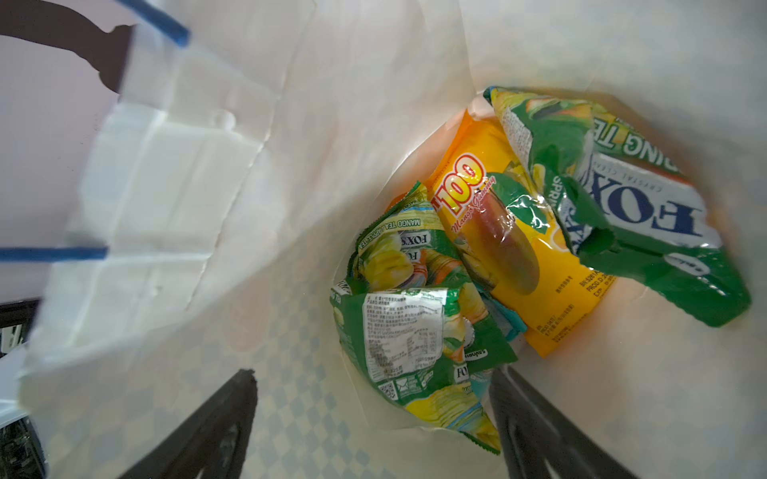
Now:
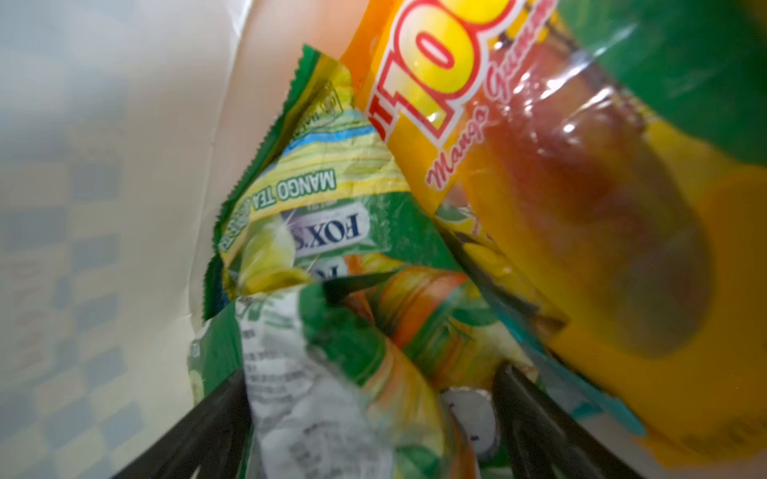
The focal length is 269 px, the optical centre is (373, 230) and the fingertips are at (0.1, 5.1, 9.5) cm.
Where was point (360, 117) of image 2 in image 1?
[429, 204]
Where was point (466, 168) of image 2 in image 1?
[465, 226]
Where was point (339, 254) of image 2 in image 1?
[418, 248]
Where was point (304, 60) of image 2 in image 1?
[416, 184]
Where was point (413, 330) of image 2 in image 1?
[441, 278]
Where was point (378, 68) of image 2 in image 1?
[436, 189]
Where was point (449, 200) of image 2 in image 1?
[459, 236]
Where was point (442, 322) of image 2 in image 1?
[452, 277]
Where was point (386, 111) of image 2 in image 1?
[438, 203]
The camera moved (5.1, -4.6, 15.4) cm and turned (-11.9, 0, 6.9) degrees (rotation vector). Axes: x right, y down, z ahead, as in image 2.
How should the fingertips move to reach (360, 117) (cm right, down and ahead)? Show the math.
Same point in image 1: (429, 204)
Lens distortion: small
Without the rotation = (429, 204) rotated by (11.9, 0, -6.9) degrees = (424, 139)
Disparity in x = 424 − 360 = 64 px
Pixels from centre = 424 − 373 = 51 px
Depth = (focal length × move right − pixels from centre × move ahead) ÷ disparity = (269 × 5.1 − 51 × 15.4) ÷ 64 = (1371.9 − 785.4) ÷ 64 = 586.5 ÷ 64 = 9.2 cm
Right of the camera ≈ -0.4 cm
Down from the camera ≈ -3.6 cm
Offset = (right, down, depth) − fingertips = (-0.4, -3.6, 9.2) − (0.1, 5.1, 9.5) = (-0.5, -8.7, -0.3) cm
Is that point where the fingertips would close? no
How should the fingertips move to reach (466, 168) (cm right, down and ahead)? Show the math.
Same point in image 1: (465, 226)
Lens distortion: small, but non-square pixels can throw off triangulation
Estimated depth ≈ 8.3 cm
Right of the camera = (x − centre x) × depth ÷ focal length = (466 − 373) × 8.3 ÷ 269 = 2.9 cm
Down from the camera = (y − centre y) × depth ÷ focal length = (168 − 230) × 8.3 ÷ 269 = -1.9 cm
Offset = (right, down, depth) − fingertips = (2.9, -1.9, 8.3) − (0.1, 5.1, 9.5) = (2.8, -7.0, -1.2) cm
Is that point where the fingertips would close? no
